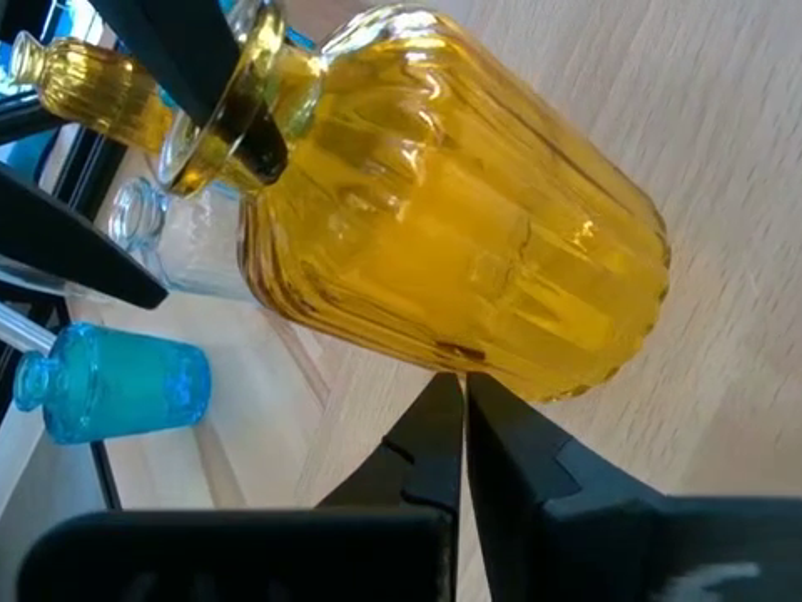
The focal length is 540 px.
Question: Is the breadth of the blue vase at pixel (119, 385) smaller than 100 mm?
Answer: Yes.

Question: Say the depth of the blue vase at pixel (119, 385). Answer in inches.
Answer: 12.0 in.

